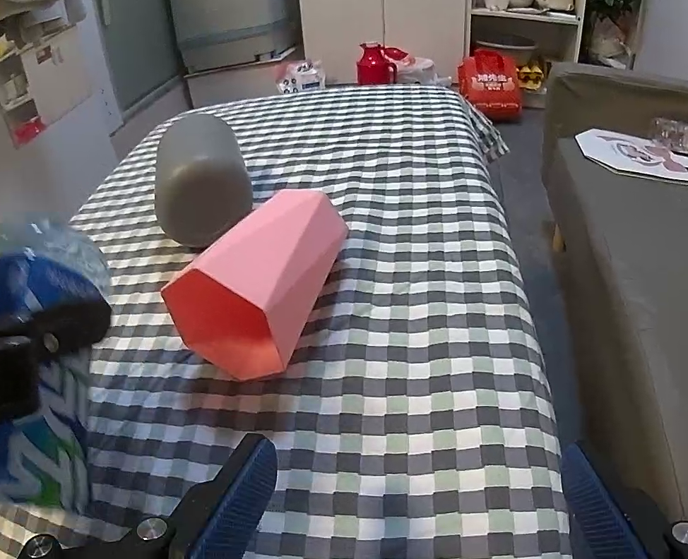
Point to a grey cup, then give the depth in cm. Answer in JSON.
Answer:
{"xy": [201, 181], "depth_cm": 26.6}

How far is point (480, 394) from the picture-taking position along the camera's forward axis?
0.181 metres

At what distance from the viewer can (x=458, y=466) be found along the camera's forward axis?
159 millimetres

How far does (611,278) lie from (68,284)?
0.623 metres

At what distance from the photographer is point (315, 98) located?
501 mm

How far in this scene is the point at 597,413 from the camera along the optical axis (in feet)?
1.725

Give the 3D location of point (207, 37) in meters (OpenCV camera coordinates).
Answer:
(-0.652, -1.085, 1.678)

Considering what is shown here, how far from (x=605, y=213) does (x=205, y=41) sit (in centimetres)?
179.9

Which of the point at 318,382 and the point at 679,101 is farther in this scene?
the point at 679,101

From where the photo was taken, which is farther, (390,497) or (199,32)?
(199,32)

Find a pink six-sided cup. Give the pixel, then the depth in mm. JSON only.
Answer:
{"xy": [259, 295], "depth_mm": 177}

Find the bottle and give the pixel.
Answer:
[41,454]

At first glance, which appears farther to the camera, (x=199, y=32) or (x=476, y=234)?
(x=199, y=32)

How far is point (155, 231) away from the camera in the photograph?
12.99 inches

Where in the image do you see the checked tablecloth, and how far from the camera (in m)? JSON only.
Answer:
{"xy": [422, 358], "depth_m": 0.204}

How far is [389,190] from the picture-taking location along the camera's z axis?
32.0 cm

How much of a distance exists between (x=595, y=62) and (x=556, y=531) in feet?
7.167

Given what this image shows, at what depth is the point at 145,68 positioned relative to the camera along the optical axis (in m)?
1.586

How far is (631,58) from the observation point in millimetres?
1558

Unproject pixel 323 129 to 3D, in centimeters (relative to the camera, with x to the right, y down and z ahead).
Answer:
(-2.4, -15.2, 42.6)

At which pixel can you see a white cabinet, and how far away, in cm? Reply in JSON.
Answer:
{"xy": [382, 5], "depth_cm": 155.0}

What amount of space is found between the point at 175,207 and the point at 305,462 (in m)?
0.182
